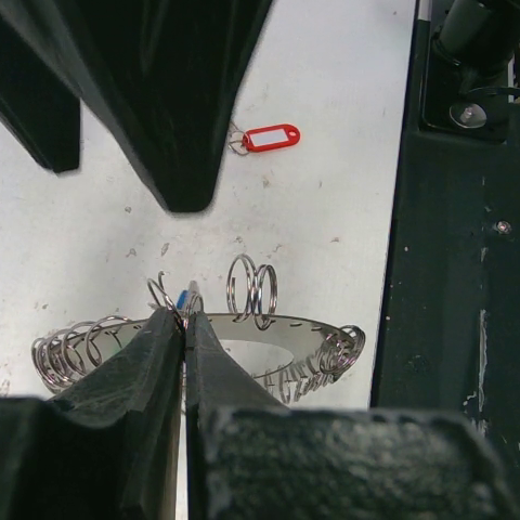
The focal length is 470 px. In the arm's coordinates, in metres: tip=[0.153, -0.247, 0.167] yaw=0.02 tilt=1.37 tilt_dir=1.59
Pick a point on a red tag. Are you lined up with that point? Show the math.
Red tag: at (280, 135)
Spot straight below the gripper: (190, 412)
Gap right in the image ≈ 0.070 m
Gap up in the image ≈ 0.219 m
Image right, in the arm's axes = (cos(yaw), sin(yaw)) = (cos(0.02), sin(0.02)) = (1.000, 0.020)
Image up, in the arm's axes = (-sin(yaw), cos(yaw)) = (-0.020, 1.000)
Move = gap right · image right + gap up · image up = 0.070 · (1.000, 0.020) + 0.219 · (-0.020, 1.000) = (0.066, 0.220) m
New position = tip + move = (0.153, -0.247) + (0.066, 0.220) = (0.219, -0.027) m
Length of the move = √(0.066² + 0.220²) = 0.230 m
Lined up (within 0.02 m)? 0.230 ≥ 0.02, so no
